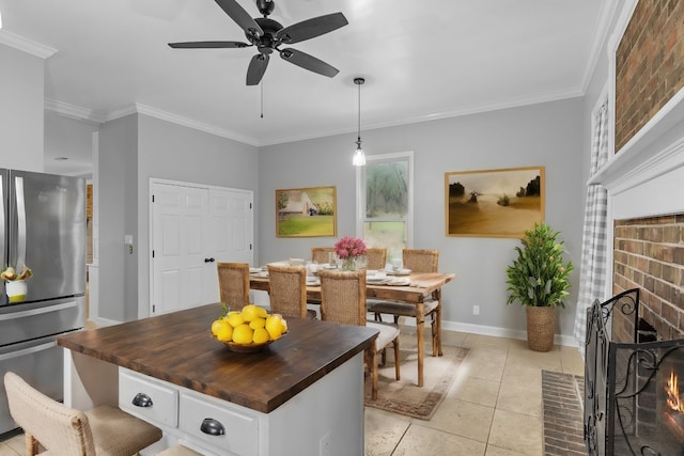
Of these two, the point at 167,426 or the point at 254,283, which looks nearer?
the point at 167,426

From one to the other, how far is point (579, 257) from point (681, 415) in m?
3.52

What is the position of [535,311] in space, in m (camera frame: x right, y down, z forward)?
(1.97, 0.84, 3.85)

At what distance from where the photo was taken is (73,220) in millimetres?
2785

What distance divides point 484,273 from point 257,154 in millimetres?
3996

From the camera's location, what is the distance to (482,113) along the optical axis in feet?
14.7

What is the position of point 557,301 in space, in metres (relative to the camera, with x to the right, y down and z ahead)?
(2.18, 0.75, 3.84)

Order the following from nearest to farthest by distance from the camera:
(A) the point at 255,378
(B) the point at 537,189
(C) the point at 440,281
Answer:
(A) the point at 255,378, (C) the point at 440,281, (B) the point at 537,189

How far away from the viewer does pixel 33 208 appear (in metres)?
2.56

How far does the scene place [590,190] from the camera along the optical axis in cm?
332

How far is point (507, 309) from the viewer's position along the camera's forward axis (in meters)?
4.38

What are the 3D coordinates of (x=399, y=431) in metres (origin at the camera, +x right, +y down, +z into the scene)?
(0.37, 1.30, 2.42)

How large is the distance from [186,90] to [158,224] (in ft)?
5.55

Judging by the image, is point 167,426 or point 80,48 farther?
point 80,48

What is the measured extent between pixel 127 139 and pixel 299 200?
241 centimetres

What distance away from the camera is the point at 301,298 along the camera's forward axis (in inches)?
121

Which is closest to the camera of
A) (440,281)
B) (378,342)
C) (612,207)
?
(612,207)

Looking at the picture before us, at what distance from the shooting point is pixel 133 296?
15.0 feet

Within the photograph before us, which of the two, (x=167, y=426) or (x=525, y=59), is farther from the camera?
(x=525, y=59)

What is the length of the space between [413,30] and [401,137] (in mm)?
2241

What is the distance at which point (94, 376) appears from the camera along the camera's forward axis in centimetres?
166

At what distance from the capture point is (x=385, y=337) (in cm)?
292

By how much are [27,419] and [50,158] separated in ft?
25.8
